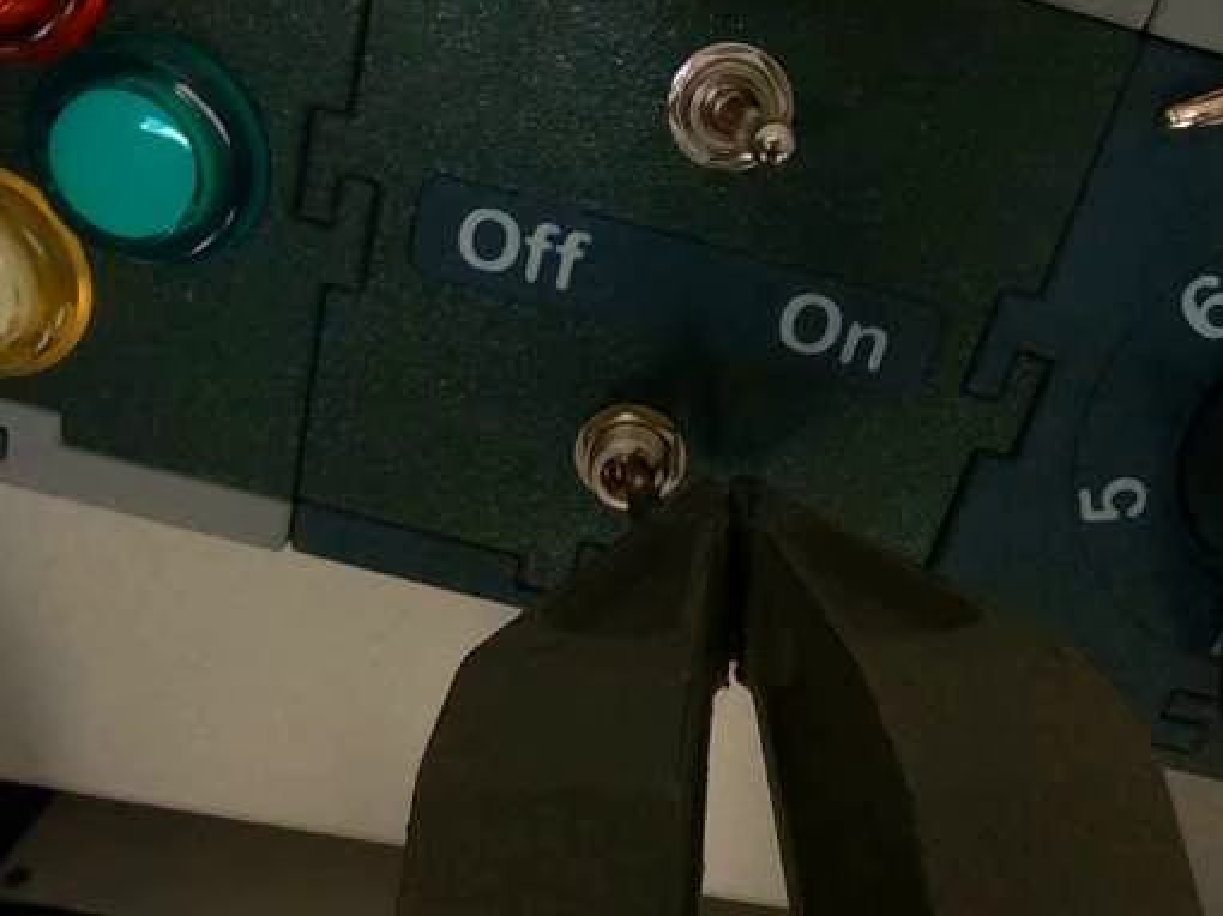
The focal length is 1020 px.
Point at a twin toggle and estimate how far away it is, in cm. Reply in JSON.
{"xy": [730, 111], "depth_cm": 13.6}
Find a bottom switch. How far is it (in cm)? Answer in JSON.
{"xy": [631, 461], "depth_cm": 15.3}
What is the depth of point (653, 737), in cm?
7.3
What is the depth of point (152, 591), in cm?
26.4
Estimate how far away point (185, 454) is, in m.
0.158
